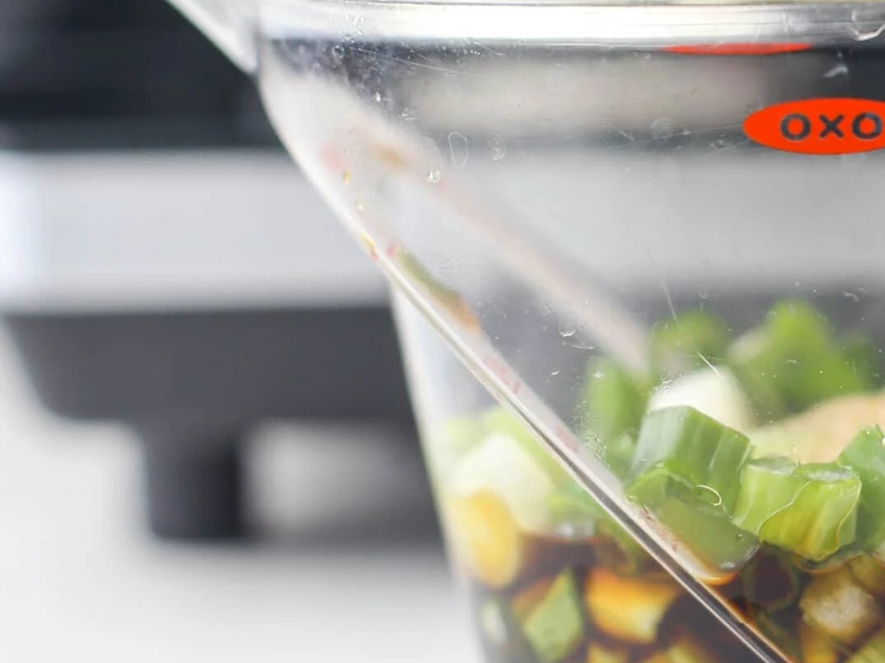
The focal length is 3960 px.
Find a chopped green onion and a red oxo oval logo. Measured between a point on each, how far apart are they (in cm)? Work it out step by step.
Chopped green onion: pixel (798, 362), depth: about 37.1 cm
Red oxo oval logo: pixel (830, 126), depth: about 36.2 cm
Offset in the image plane: about 2.2 cm
Depth offset = 37.1 - 36.2 = 0.9 cm
Straight-line distance = sqrt(offset in the image plane^2 + depth offset^2) = sqrt(2.2^2 + 0.9^2) = 2.4 cm
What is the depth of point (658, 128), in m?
0.366
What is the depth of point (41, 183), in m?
0.484
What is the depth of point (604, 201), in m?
0.374
